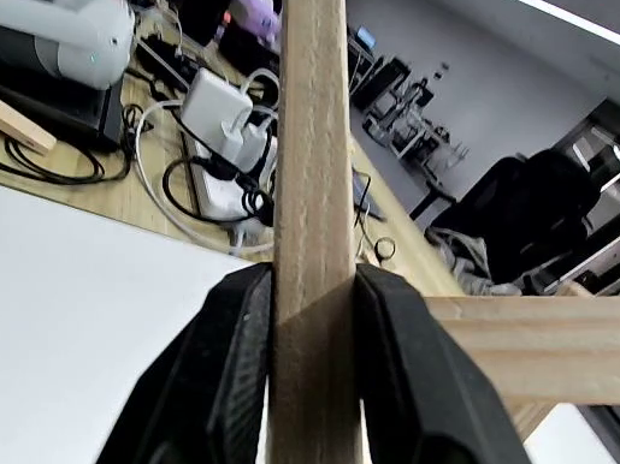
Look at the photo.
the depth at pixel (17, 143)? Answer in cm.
34.7

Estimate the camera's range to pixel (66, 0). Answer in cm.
35.2

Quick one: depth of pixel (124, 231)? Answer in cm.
34.7

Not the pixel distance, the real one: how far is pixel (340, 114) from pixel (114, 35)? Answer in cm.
37.3

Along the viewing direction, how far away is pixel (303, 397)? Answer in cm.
8.0

